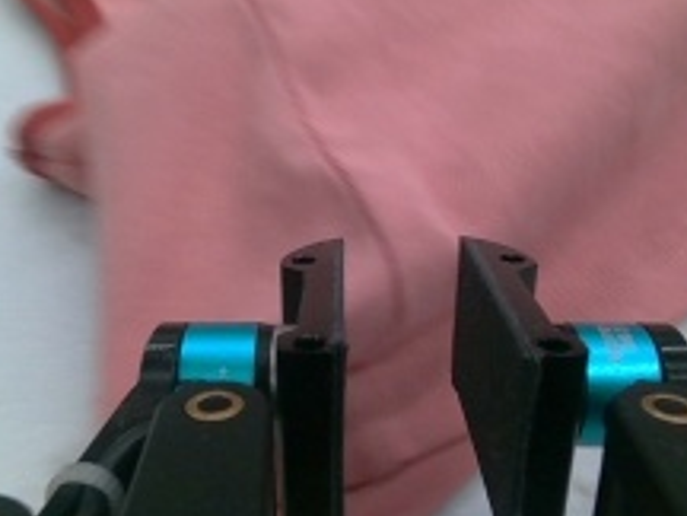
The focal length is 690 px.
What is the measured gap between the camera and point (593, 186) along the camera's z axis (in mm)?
166

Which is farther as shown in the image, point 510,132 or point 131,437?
point 510,132

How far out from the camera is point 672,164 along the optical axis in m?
0.17

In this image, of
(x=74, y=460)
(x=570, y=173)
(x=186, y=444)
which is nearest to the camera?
(x=186, y=444)

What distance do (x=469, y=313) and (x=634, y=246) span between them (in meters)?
0.08

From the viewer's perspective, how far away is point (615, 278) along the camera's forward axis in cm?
15.4

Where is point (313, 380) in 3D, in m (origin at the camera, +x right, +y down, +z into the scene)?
(-0.003, 0.014, 0.076)

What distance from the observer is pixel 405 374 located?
5.18 inches

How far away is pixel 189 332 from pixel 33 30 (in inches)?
6.97

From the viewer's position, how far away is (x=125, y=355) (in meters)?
0.14

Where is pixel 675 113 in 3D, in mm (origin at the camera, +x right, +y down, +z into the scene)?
(86, -37, 179)

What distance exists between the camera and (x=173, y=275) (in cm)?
14.8

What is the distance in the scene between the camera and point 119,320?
0.14 meters

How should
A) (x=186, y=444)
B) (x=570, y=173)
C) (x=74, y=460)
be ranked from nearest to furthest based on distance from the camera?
(x=186, y=444), (x=74, y=460), (x=570, y=173)

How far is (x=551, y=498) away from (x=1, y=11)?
230 millimetres

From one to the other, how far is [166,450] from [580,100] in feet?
0.46

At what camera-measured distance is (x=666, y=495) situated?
0.195ft

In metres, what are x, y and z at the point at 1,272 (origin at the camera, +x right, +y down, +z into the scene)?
(-0.080, 0.003, 0.161)

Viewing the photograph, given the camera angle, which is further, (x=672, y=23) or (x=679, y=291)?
(x=672, y=23)

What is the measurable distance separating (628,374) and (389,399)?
55mm

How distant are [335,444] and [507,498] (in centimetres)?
2.2

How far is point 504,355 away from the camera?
0.273 feet

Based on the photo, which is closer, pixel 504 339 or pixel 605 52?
pixel 504 339
